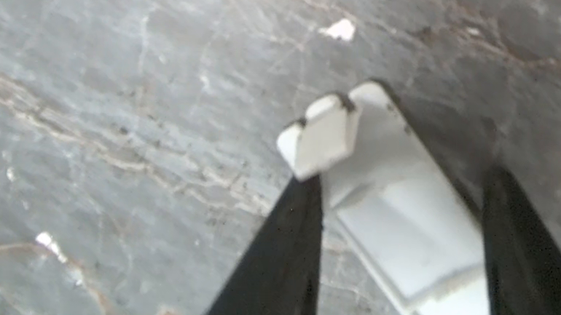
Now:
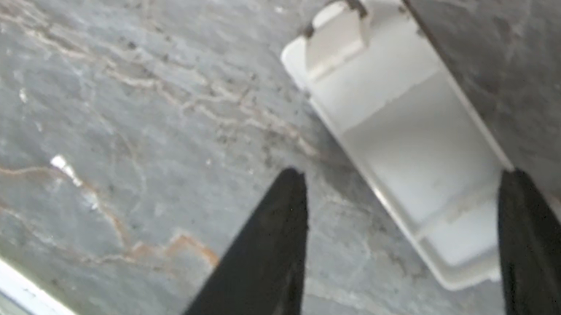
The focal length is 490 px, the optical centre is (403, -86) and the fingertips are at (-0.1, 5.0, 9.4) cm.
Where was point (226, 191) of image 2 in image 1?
[213, 271]
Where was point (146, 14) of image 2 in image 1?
[140, 102]
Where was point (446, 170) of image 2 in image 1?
[434, 251]
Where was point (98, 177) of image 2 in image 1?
[84, 254]
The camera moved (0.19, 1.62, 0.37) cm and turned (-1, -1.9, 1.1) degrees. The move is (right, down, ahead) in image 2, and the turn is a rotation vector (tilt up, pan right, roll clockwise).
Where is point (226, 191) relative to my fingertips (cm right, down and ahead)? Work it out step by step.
Match in image 1: (213, 271)
Lens distortion: small
With the camera's turn undone = (213, 271) rotated by (1, 1.9, -1.1) degrees = (240, 257)
Disparity in y = 257 - 191 = 66 px
Pixels from centre = 257 - (-86) = 343 px
Depth = (focal length × move down - pixels from centre × move ahead) / disparity = (490 × 1.62 - 343 × 0.37) / 66 = (793.8 - 126.91) / 66 = 666.89 / 66 = 10.1 cm
Right of the camera ≈ -3.6 cm
Down from the camera ≈ 5.3 cm
Offset = (right, down, depth) - fingertips = (-3.6, 5.3, 10.1) - (-0.1, 5.0, 9.4) = (-3.5, 0.3, 0.7) cm
If I closed now, would that point be between the fingertips? maybe
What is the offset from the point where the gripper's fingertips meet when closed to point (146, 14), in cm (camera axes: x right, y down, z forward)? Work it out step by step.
Match in image 1: (140, 102)
Lens distortion: small
With the camera's turn undone = (140, 102) rotated by (1, 1.9, -1.1) degrees = (166, 94)
Disparity in y = 94 - 14 = 80 px
Pixels from centre = 94 - (-86) = 180 px
Depth = (focal length × move down - pixels from centre × move ahead) / disparity = (490 × 1.62 - 180 × 0.37) / 80 = (793.8 - 66.6) / 80 = 727.2 / 80 = 9.1 cm
Right of the camera ≈ -4.7 cm
Down from the camera ≈ 1.7 cm
Offset = (right, down, depth) - fingertips = (-4.7, 1.7, 9.1) - (-0.1, 5.0, 9.4) = (-4.6, -3.3, -0.3) cm
If I closed now, would that point be between the fingertips? no
